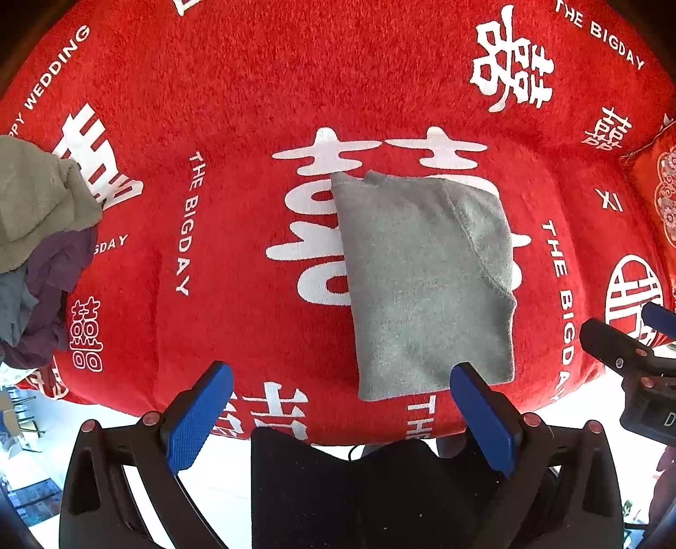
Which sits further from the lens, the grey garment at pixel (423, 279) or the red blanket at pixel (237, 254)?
the red blanket
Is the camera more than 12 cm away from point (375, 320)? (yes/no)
yes
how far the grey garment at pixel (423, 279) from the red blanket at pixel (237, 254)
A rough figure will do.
approximately 24 cm
